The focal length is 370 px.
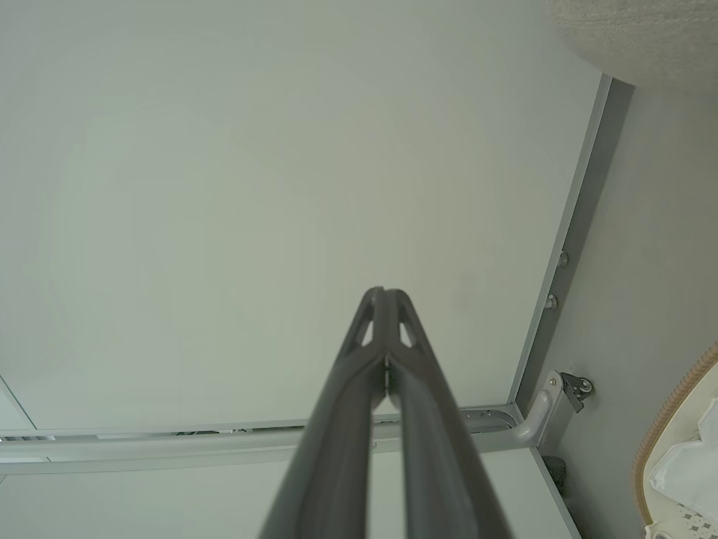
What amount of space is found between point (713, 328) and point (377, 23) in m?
0.62

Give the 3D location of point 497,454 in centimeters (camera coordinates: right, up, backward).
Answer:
(30.0, -39.9, -77.7)

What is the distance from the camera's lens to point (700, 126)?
0.46 m

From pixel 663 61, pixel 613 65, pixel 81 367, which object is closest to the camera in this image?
pixel 663 61

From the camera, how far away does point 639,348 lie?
1.916ft

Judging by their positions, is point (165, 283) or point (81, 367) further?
point (81, 367)

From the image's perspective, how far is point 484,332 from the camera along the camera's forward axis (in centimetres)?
80.1

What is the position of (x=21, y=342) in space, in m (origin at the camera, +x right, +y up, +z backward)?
(-0.680, -0.147, -0.738)

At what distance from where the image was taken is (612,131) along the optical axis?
621mm

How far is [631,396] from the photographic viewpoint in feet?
1.98

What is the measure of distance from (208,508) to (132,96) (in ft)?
2.39

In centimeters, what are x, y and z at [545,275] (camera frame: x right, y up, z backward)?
(38.1, -1.2, -73.1)

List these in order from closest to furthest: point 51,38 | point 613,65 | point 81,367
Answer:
point 613,65 → point 51,38 → point 81,367

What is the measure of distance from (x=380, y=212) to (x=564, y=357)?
535 millimetres

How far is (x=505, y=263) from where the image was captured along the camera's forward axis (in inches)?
28.13

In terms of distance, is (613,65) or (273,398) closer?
(613,65)

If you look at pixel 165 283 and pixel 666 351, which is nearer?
pixel 666 351

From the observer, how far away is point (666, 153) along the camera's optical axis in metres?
0.52

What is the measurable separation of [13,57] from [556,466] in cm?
121.3

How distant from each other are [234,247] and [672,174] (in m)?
0.71

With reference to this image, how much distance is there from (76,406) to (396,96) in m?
0.96

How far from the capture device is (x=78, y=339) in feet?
2.45

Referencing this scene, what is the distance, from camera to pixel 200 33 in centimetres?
51.0
